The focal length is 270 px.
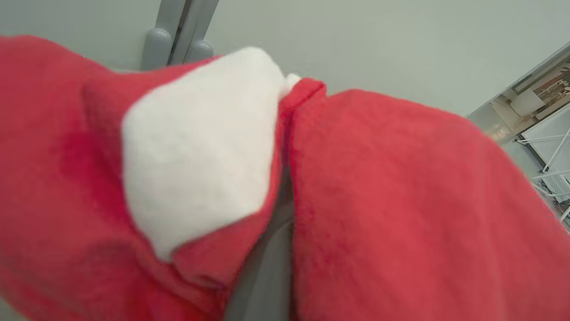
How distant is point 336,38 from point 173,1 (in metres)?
0.306

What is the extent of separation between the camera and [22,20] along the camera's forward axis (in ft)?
1.222

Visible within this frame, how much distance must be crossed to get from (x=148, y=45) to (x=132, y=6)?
6.5cm

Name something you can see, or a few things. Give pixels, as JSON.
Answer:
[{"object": "clothing", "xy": [410, 199]}]

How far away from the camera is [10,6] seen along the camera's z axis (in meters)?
0.352

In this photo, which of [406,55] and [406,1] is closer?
[406,1]

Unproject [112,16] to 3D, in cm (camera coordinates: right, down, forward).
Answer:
(-26.3, -22.0, 40.3)

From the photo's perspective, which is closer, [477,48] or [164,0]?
[164,0]

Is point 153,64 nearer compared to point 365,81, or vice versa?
point 153,64

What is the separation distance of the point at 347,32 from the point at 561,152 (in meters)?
3.833

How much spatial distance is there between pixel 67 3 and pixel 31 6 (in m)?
0.048

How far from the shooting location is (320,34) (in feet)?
1.714

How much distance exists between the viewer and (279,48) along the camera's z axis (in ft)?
1.738

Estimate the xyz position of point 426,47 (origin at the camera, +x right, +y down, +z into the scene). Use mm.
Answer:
(335, -268, 610)

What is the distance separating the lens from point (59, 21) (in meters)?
0.388

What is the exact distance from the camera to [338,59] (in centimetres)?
58.4

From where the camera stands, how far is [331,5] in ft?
1.552

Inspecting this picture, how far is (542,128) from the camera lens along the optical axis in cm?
310.0
